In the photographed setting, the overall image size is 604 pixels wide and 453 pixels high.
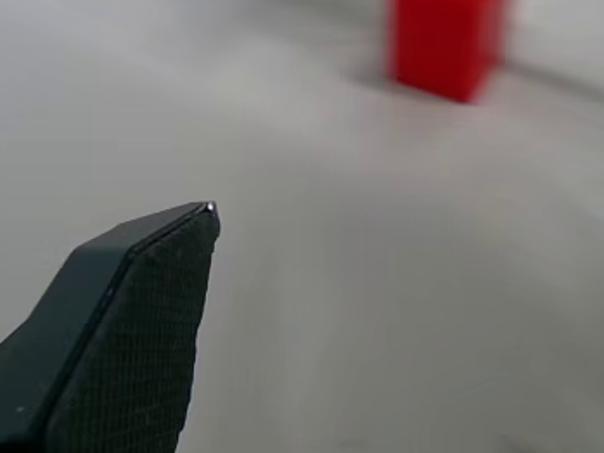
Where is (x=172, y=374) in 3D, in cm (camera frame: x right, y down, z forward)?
(-1.5, 1.7, 8.5)

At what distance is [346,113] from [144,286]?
0.471ft

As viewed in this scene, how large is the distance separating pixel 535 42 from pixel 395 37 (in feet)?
0.193

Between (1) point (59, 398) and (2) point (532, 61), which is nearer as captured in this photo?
(1) point (59, 398)

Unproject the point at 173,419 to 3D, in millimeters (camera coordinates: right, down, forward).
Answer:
(-15, 23, 85)

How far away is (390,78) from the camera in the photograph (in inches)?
8.69

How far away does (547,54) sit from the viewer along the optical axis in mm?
227

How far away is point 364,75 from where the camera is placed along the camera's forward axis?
0.731 feet

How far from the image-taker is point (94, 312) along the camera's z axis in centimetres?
7.0

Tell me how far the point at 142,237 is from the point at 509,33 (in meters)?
0.190

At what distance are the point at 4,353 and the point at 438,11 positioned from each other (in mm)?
162

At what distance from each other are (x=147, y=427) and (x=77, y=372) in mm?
15

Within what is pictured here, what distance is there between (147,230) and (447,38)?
5.52 inches

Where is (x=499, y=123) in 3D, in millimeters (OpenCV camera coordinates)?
(61, -32, 205)

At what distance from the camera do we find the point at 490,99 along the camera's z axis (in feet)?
0.698

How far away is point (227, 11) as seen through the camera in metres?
0.251

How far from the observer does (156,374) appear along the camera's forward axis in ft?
0.261

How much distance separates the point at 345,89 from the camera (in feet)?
0.718

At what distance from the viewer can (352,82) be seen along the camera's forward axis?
8.71 inches
